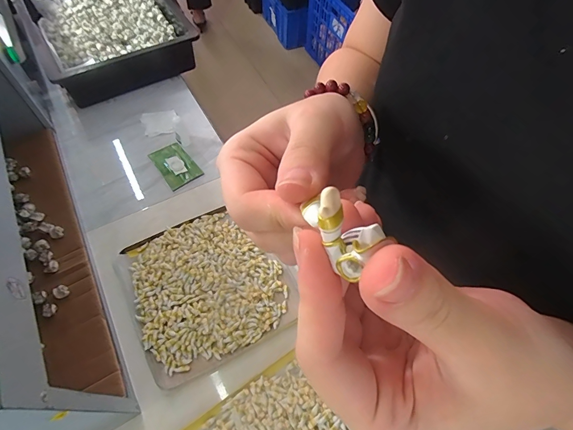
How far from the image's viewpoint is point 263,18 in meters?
2.289

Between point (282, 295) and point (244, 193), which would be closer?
point (244, 193)

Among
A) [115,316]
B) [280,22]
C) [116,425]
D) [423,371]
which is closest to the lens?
[423,371]

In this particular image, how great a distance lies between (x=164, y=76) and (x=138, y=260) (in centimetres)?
45.3

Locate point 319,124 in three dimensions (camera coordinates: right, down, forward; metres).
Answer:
(0.014, -0.039, 0.147)

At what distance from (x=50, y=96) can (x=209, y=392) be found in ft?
2.327

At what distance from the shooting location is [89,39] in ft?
2.632

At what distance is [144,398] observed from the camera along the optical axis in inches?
18.35

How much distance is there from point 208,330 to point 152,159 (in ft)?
1.154

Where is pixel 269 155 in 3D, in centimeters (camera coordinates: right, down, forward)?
(-0.8, -2.9, 16.7)

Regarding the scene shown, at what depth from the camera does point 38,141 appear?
25.92 inches

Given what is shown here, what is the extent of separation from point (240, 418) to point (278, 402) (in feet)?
0.173

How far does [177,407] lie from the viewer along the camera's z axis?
1.526 feet

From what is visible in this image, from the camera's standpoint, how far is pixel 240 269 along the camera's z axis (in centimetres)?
55.0

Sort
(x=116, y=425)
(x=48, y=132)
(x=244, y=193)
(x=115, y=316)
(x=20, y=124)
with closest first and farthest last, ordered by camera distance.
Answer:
(x=244, y=193) < (x=116, y=425) < (x=115, y=316) < (x=20, y=124) < (x=48, y=132)

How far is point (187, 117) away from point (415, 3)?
2.005ft

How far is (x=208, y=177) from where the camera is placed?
2.181 feet

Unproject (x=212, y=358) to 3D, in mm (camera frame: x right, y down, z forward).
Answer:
(-107, 208, 495)

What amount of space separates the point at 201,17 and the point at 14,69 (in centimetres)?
173.0

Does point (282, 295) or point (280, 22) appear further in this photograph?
point (280, 22)

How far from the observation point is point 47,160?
651mm

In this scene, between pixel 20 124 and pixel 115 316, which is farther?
pixel 20 124

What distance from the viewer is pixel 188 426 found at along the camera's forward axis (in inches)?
17.50
